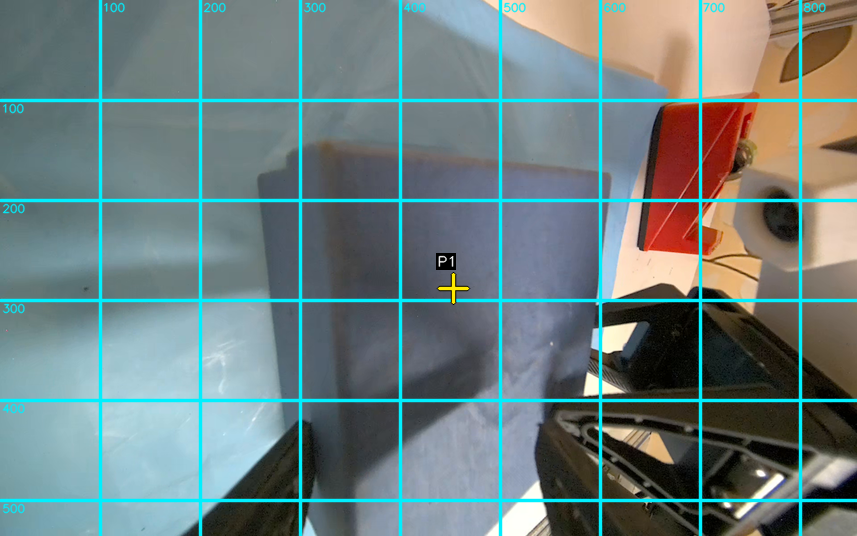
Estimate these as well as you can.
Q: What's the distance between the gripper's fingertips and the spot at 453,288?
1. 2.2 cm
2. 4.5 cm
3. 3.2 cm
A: 2. 4.5 cm
